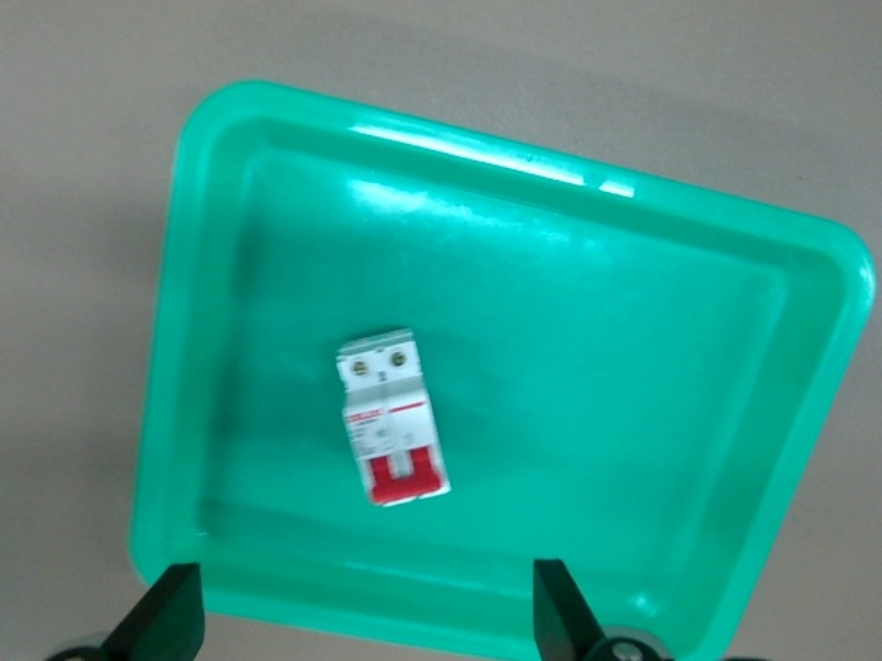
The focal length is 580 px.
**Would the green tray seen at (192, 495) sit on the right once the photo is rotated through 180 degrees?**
yes

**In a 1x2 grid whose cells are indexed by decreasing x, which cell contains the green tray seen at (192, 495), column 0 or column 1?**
column 1

